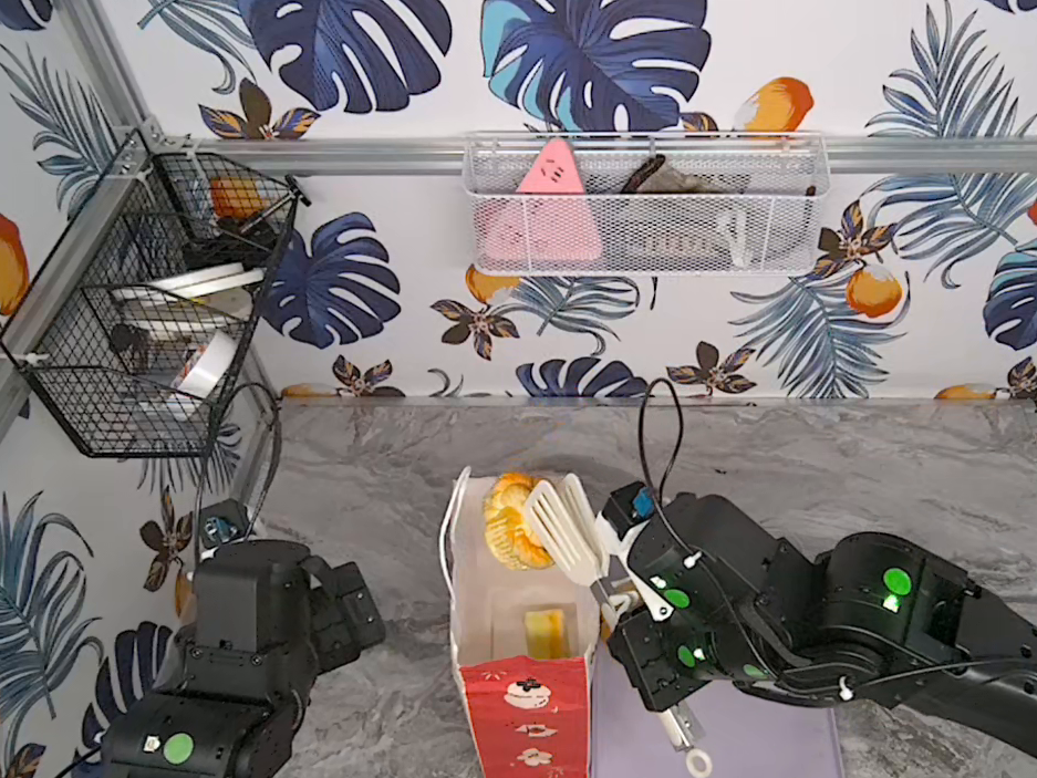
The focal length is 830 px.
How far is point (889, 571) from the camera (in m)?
0.430
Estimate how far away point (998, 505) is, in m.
1.123
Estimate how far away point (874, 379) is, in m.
1.236
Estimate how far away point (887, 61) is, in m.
0.888
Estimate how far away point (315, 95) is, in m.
0.913
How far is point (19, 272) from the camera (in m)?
0.768
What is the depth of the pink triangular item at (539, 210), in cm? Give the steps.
Actual size: about 11.9 cm
Endpoints: (539, 153), (539, 266)
Apparent size = 266 - 153 = 113 px
Depth = focal length * actual size / apparent size = 830 * 11.9 / 113 = 87.4 cm
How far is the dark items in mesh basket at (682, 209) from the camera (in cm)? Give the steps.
Actual size: about 18.0 cm
Endpoints: (604, 209), (760, 209)
Apparent size = 760 - 604 = 156 px
Depth = focal length * actual size / apparent size = 830 * 18.0 / 156 = 95.8 cm
